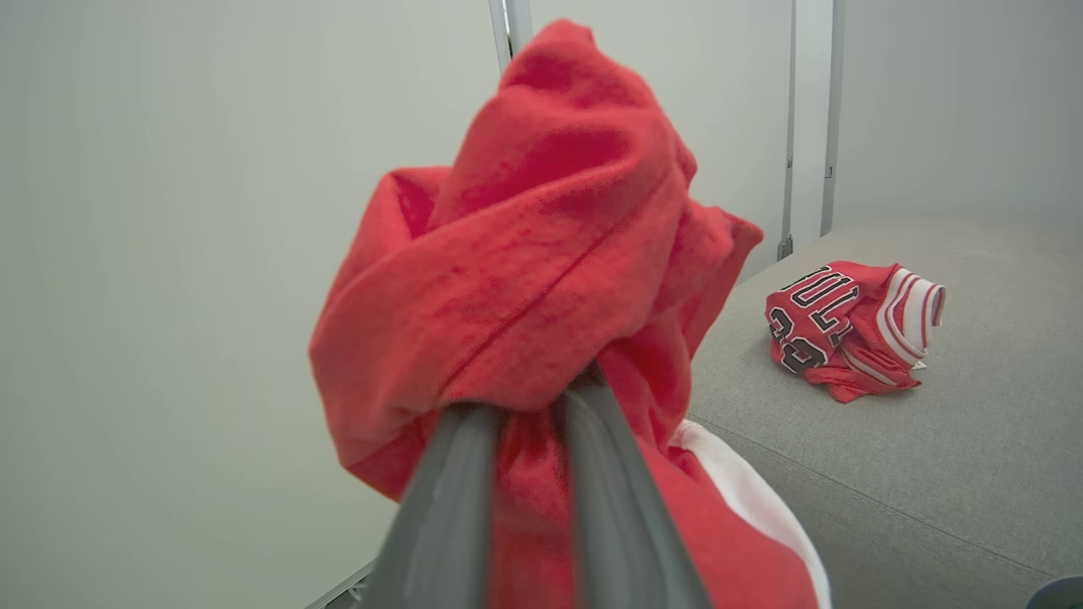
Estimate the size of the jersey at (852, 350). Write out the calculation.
Actual size ≈ 15.3 cm
Endpoints: (850, 400), (857, 264)
Size in the image = √((857 - 850)² + (400 - 264)²) = 136 px
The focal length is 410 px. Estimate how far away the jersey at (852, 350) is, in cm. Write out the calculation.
Depth = focal length · actual size / size in the image = 410 · 15.3 / 136 = 46.1 cm
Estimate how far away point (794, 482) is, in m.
0.409
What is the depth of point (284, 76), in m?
0.487
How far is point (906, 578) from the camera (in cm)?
33.1
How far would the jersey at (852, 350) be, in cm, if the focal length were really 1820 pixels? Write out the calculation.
Depth = focal length · actual size / size in the image = 1820 · 15.3 / 136 = 204.8 cm
